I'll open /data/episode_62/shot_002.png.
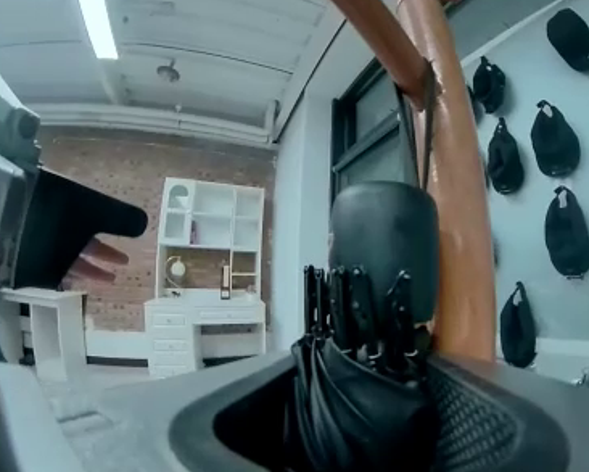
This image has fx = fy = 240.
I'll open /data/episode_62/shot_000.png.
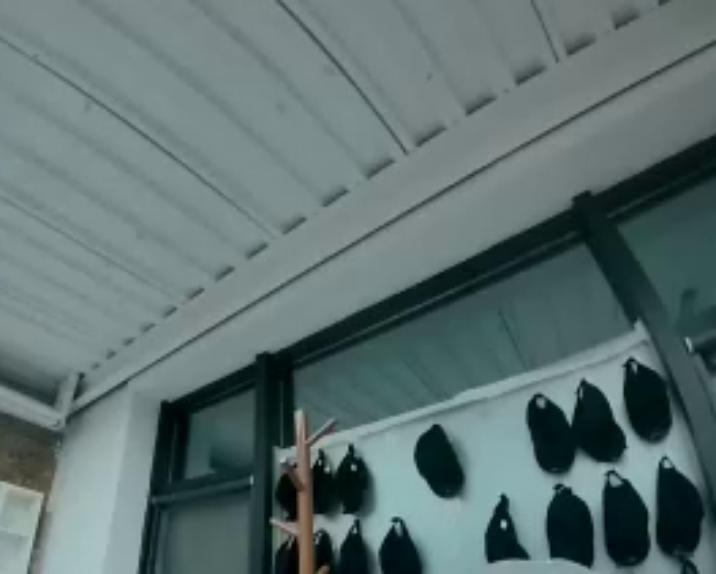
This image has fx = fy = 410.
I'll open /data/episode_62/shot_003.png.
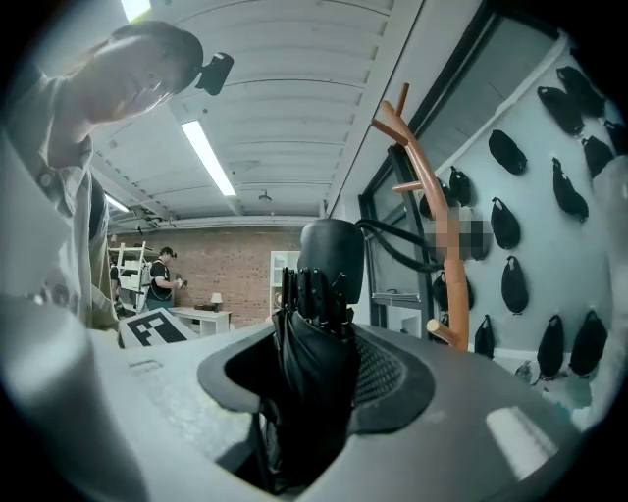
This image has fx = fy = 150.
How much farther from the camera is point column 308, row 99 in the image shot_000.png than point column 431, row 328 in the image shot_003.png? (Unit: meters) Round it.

1.5 metres

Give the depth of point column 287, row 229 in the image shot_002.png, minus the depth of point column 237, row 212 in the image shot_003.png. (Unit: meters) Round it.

-0.6 metres

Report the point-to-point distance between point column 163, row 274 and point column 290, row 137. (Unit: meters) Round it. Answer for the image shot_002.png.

approximately 1.9 metres

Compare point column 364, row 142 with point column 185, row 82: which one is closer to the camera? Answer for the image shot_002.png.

point column 364, row 142

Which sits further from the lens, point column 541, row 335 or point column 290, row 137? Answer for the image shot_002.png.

point column 290, row 137

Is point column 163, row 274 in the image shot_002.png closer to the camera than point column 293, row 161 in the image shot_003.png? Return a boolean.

false

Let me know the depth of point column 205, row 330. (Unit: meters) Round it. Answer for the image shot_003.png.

approximately 2.1 metres

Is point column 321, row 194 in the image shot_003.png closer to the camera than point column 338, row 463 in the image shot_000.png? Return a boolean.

false

